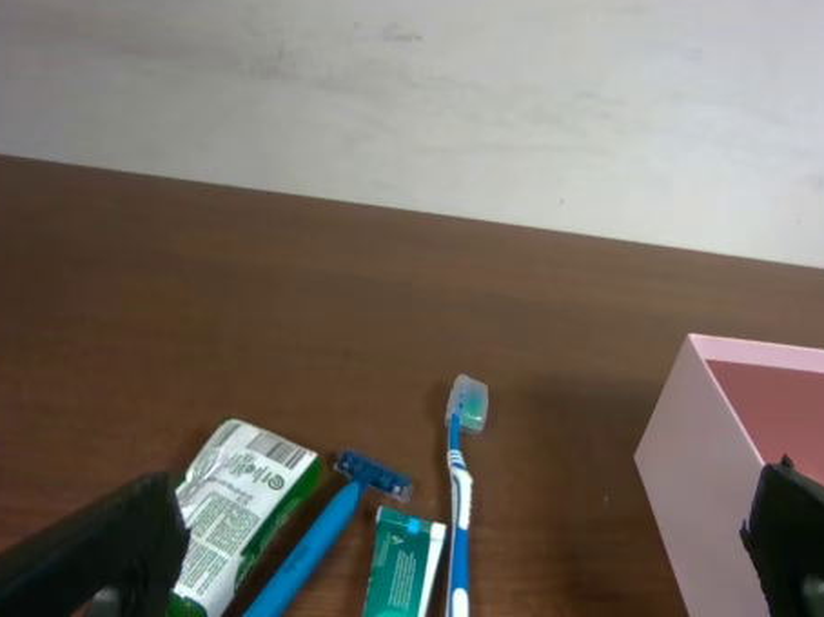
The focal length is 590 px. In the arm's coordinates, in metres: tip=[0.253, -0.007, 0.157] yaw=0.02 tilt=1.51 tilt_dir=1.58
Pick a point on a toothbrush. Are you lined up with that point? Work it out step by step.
Toothbrush: pixel (467, 405)
Going straight down, the gripper lands: below the image
Error right in the image ≈ 0.024 m
Error up in the image ≈ 0.207 m
Image right, in the arm's axes = (cos(yaw), sin(yaw)) = (cos(0.02), sin(0.02)) = (1.000, 0.020)
Image up, in the arm's axes = (-sin(yaw), cos(yaw)) = (-0.020, 1.000)
Move = error right * image right + error up * image up = 0.024 * (1.000, 0.020) + 0.207 * (-0.020, 1.000) = (0.020, 0.207) m
Target = tip + move = (0.253, -0.007) + (0.020, 0.207) = (0.273, 0.200) m
Distance to move = sqrt(0.020^2 + 0.207^2) = 0.208 m
Lined up (within 0.02 m)? 0.208 >= 0.02, so no
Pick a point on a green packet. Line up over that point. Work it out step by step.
Green packet: pixel (411, 536)
Going straight down, the gripper lands: below the image
Error right in the image ≈ -0.001 m
Error up in the image ≈ 0.114 m
Image right, in the arm's axes = (cos(yaw), sin(yaw)) = (cos(0.02), sin(0.02)) = (1.000, 0.020)
Image up, in the arm's axes = (-sin(yaw), cos(yaw)) = (-0.020, 1.000)
Move = error right * image right + error up * image up = -0.001 * (1.000, 0.020) + 0.114 * (-0.020, 1.000) = (-0.003, 0.114) m
Target = tip + move = (0.253, -0.007) + (-0.003, 0.114) = (0.250, 0.107) m
Distance to move = sqrt((-0.003)^2 + 0.114^2) = 0.114 m
Lined up already (within 0.02 m)? 0.114 >= 0.02, so no
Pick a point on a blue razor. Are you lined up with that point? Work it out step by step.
Blue razor: pixel (371, 474)
Going straight down, the gripper lands: below the image
Error right in the image ≈ -0.024 m
Error up in the image ≈ 0.149 m
Image right, in the arm's axes = (cos(yaw), sin(yaw)) = (cos(0.02), sin(0.02)) = (1.000, 0.020)
Image up, in the arm's axes = (-sin(yaw), cos(yaw)) = (-0.020, 1.000)
Move = error right * image right + error up * image up = -0.024 * (1.000, 0.020) + 0.149 * (-0.020, 1.000) = (-0.027, 0.149) m
Target = tip + move = (0.253, -0.007) + (-0.027, 0.149) = (0.226, 0.142) m
Distance to move = sqrt((-0.027)^2 + 0.149^2) = 0.151 m
Lined up (within 0.02 m)? 0.151 >= 0.02, so no
